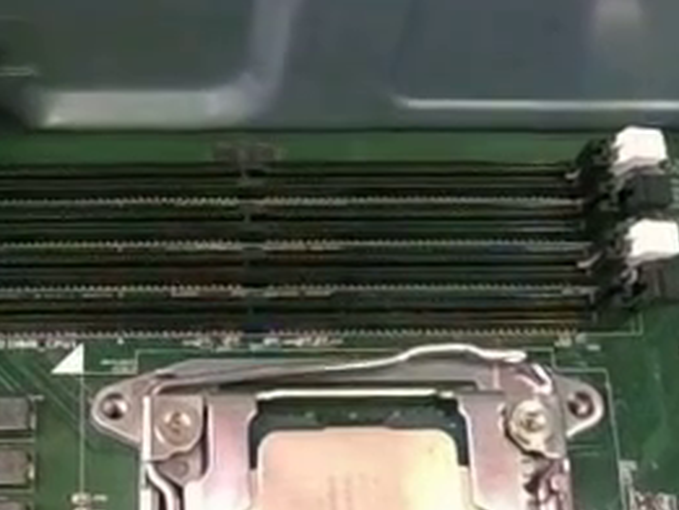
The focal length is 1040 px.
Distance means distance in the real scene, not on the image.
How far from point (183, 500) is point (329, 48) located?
92 millimetres

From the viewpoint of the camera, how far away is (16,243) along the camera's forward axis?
20.9 centimetres

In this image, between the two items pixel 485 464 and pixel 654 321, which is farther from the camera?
pixel 654 321

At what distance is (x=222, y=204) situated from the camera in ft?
0.726

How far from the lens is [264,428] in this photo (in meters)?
0.200

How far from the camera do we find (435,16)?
0.206m

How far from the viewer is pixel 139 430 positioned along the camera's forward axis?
19.8 centimetres

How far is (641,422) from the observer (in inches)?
8.63

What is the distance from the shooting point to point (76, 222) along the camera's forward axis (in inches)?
8.33

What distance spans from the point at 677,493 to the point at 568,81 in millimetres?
87

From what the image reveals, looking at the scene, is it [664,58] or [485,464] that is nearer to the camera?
[485,464]

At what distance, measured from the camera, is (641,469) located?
0.215 meters

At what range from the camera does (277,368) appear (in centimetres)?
20.7

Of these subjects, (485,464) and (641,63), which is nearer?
(485,464)

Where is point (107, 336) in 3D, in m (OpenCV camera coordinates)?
(-0.047, 0.016, 0.207)

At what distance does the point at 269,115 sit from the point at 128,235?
0.041 meters

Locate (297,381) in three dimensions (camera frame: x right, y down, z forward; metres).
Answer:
(-0.008, 0.025, 0.207)

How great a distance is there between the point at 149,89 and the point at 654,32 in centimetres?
10.0

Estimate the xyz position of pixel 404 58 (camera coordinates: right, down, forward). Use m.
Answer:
(0.012, -0.038, 0.217)

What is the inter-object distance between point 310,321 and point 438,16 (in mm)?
62

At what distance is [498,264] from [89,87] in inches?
3.67
